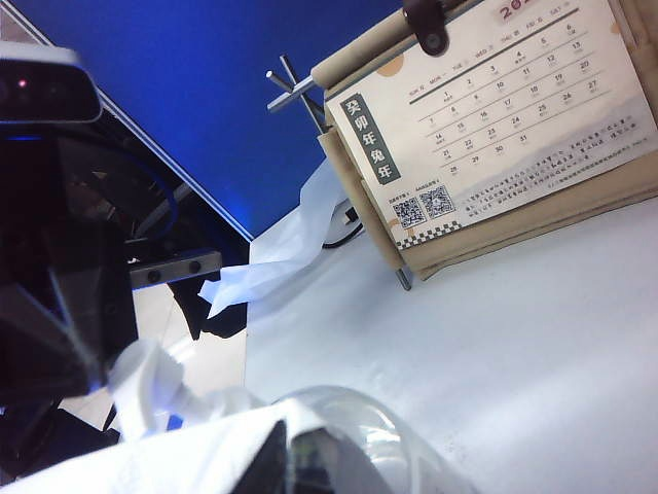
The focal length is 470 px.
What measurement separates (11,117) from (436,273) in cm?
25.7

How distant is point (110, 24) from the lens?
43.8 cm

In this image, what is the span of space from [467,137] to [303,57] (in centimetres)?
24.7

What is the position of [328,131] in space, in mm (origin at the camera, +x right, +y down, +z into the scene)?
(-4, -78, 318)

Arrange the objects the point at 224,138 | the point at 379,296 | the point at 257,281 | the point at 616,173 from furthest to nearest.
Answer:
the point at 224,138
the point at 257,281
the point at 379,296
the point at 616,173

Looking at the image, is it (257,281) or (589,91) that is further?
(257,281)

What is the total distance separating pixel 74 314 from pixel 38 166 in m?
0.079

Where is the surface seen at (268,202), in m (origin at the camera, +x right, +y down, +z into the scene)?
(-0.078, -0.051, 0.550)

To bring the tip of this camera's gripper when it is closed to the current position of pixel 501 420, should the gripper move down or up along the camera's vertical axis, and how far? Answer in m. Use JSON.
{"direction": "down", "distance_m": 0.049}

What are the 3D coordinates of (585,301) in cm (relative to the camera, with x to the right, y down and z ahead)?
(13.1, 2.9, 24.5)

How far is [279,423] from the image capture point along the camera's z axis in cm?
9.3

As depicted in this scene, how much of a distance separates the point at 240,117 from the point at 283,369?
0.887 feet

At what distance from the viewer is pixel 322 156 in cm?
52.1

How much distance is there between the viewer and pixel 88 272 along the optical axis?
171mm

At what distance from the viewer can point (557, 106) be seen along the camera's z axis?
250 millimetres

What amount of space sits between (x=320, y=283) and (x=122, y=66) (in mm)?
287

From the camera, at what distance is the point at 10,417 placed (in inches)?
14.17

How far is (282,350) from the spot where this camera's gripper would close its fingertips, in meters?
0.296

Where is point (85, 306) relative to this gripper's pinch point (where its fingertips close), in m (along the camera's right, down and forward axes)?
(-0.071, -0.018, 0.056)

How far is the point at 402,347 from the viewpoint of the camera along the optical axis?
30.4 cm

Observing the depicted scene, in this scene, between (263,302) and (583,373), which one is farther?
(263,302)

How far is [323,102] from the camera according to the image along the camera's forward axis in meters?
0.316

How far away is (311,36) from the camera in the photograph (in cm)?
45.2

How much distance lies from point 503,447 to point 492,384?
0.033 meters

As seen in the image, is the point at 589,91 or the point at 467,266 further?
the point at 467,266

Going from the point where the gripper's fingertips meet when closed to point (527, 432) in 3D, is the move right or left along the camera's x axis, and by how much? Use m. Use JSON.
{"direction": "right", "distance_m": 0.098}

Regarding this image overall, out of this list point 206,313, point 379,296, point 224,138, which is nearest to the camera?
point 379,296
